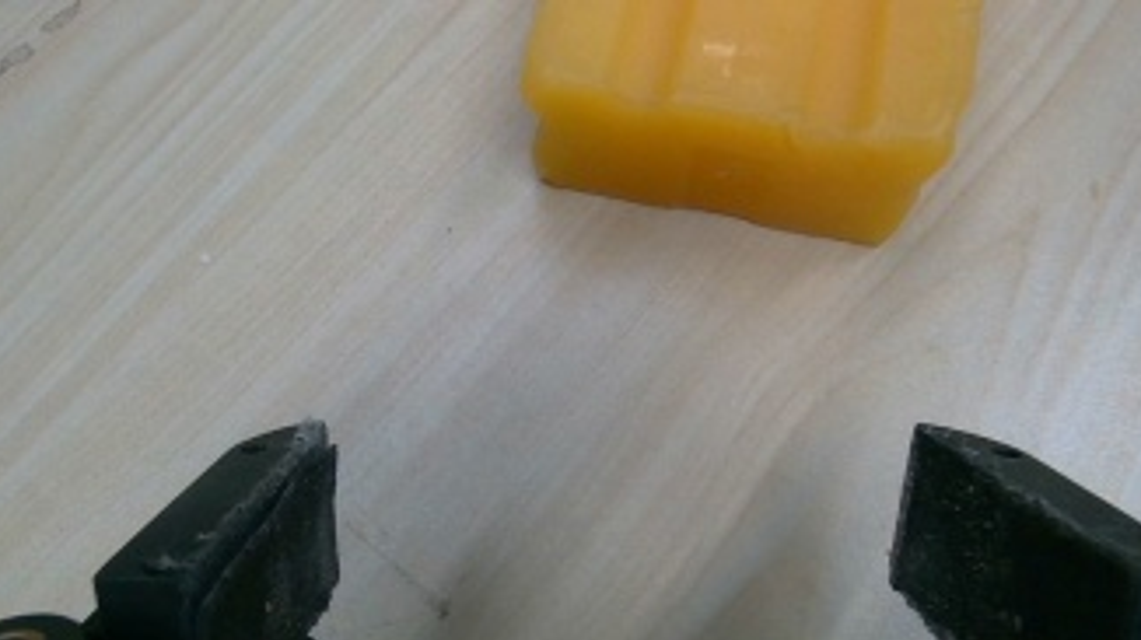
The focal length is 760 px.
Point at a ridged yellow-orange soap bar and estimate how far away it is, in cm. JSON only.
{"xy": [764, 113], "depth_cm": 11.8}
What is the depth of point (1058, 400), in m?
0.130
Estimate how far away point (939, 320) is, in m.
0.136
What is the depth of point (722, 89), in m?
0.119
